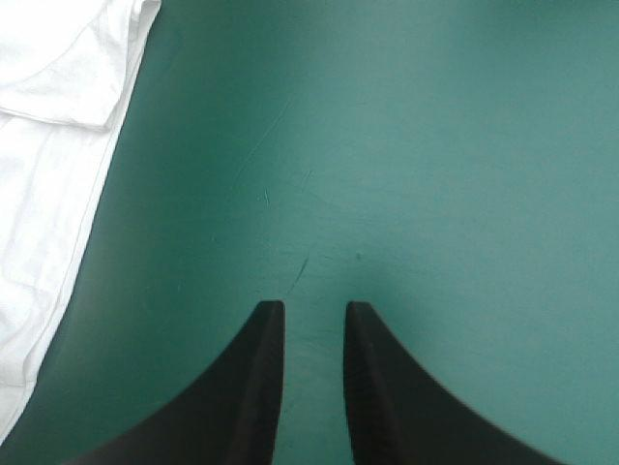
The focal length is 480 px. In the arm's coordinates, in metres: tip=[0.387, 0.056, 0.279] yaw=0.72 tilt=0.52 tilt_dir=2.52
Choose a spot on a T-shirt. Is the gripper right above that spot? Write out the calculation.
T-shirt: at (48, 127)
Spot straight below the gripper: (347, 300)
Gap right in the image ~ -0.223 m
Gap up in the image ~ 0.123 m
Image right, in the arm's axes = (cos(yaw), sin(yaw)) = (cos(0.72), sin(0.72)) = (0.752, 0.659)
Image up, in the arm's axes = (-sin(yaw), cos(yaw)) = (-0.659, 0.752)
Move = gap right * image right + gap up * image up = -0.223 * (0.752, 0.659) + 0.123 * (-0.659, 0.752) = (-0.249, -0.054) m
New position = tip + move = (0.387, 0.056) + (-0.249, -0.054) = (0.138, 0.002) m
Length of the move = sqrt((-0.249)**2 + (-0.054)**2) = 0.255 m
Lined up (within 0.02 m)? 0.255 >= 0.02, so no
